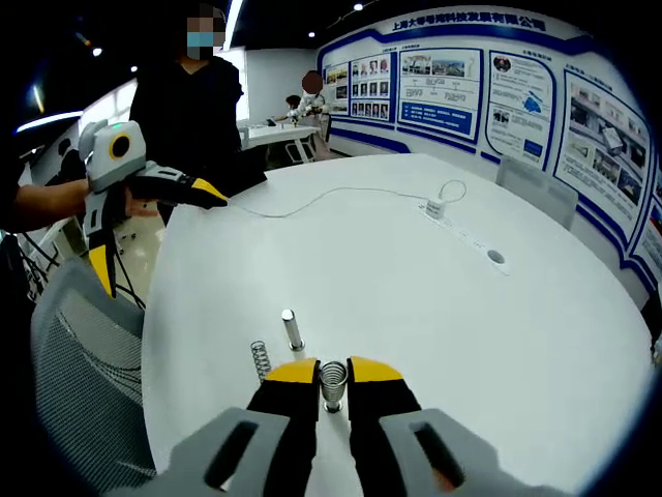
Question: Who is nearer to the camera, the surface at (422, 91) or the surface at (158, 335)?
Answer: The surface at (158, 335).

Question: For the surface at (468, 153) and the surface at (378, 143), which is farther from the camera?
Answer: The surface at (378, 143).

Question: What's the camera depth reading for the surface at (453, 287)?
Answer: 28 cm.

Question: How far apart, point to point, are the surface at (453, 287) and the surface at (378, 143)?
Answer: 318 cm.

